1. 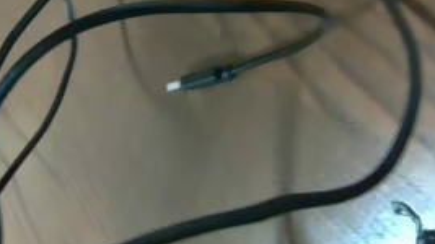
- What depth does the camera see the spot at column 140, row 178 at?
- Seen from the camera, the spot at column 140, row 178 lies at a depth of 345 mm.
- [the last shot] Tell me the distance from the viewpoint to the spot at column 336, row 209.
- Along the camera's viewing axis, the spot at column 336, row 209 is 248 mm out.
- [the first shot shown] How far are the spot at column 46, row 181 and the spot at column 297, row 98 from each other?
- Measured in 3D, the distance from the spot at column 46, row 181 to the spot at column 297, row 98 is 259 mm.
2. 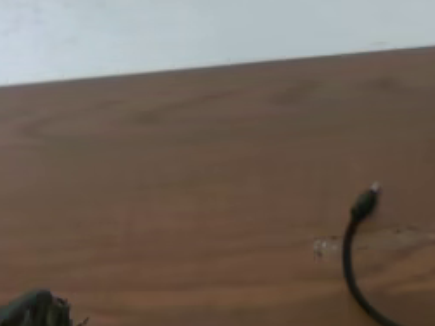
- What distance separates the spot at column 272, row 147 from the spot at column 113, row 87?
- The direct distance between the spot at column 272, row 147 and the spot at column 113, row 87 works out to 225 mm.
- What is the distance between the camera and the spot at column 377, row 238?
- The spot at column 377, row 238 has a depth from the camera of 352 mm.
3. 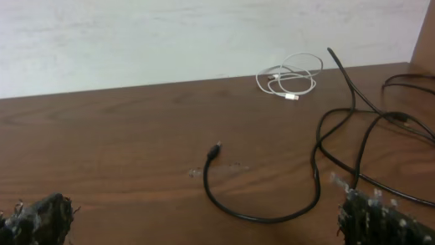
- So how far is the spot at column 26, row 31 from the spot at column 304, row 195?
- From the spot at column 26, row 31 to the spot at column 304, row 195 it is 582 mm.
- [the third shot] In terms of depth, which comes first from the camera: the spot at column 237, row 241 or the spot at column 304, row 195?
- Between the spot at column 237, row 241 and the spot at column 304, row 195, the one more in the foreground is the spot at column 237, row 241.
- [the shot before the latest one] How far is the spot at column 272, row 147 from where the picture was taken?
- The spot at column 272, row 147 is at a depth of 467 mm.
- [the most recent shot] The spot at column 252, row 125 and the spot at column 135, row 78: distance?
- A straight line from the spot at column 252, row 125 to the spot at column 135, row 78 would be 299 mm long.
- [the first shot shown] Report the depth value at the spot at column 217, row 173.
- The estimated depth of the spot at column 217, row 173 from the camera is 298 mm.
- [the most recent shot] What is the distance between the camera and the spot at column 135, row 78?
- The z-distance from the camera to the spot at column 135, row 78 is 597 mm.
